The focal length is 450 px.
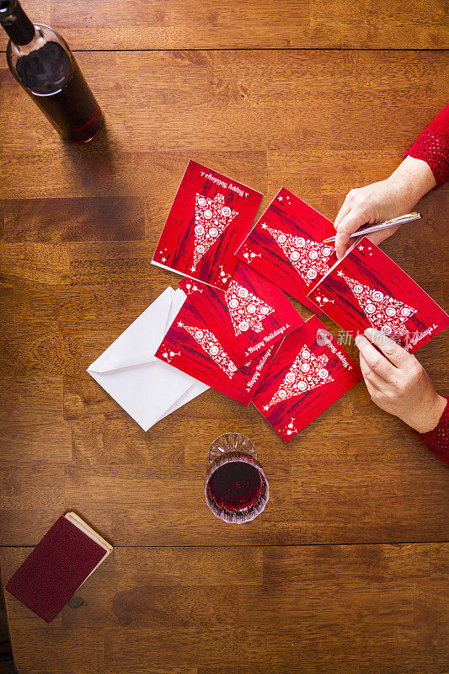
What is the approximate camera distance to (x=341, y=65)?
0.98 metres

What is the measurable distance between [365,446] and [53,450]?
2.31ft

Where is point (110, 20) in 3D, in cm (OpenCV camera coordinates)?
(-24, -68, 96)

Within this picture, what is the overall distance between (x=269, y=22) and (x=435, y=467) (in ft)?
3.44

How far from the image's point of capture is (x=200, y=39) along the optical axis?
3.18 feet

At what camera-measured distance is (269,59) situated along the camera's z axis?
97cm

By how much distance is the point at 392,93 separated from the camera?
3.24 feet

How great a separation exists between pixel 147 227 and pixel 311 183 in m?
0.37

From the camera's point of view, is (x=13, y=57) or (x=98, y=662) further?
(x=98, y=662)

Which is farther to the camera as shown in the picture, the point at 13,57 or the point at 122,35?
the point at 122,35

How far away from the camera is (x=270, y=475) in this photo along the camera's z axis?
101 cm

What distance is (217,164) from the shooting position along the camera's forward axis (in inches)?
38.8

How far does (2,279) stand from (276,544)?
2.81ft

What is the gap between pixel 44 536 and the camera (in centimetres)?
101

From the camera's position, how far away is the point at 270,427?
101 cm

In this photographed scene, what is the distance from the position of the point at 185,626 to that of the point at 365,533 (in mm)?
455

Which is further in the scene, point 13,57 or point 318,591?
point 318,591

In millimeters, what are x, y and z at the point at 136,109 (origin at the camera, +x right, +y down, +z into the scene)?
(-191, -496, 979)

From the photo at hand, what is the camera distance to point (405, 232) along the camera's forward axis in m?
1.00

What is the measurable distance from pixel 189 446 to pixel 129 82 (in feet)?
2.65

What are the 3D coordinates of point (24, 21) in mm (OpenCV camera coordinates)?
(-296, -467, 664)
